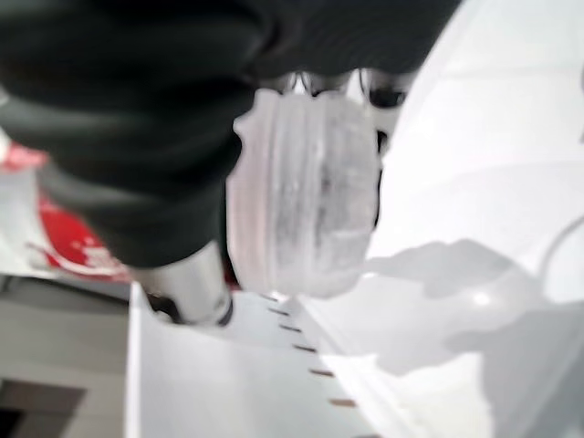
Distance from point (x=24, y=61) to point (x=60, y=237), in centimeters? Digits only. 7.5
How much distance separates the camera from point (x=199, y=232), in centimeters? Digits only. 7.3
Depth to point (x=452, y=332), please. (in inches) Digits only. 7.8
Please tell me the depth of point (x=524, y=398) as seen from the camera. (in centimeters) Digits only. 15.9
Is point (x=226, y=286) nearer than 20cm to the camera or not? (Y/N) Y
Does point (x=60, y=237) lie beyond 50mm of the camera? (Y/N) Y
